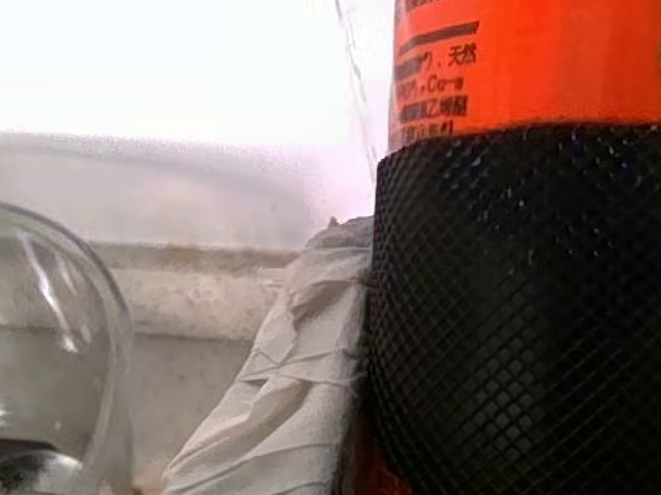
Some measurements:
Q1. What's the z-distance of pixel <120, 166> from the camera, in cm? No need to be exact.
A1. 34cm

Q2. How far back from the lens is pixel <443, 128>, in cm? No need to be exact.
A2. 11cm

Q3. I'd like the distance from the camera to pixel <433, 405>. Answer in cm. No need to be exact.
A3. 10cm

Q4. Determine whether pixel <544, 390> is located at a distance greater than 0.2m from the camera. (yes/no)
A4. no

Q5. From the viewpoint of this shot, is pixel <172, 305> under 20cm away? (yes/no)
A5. no

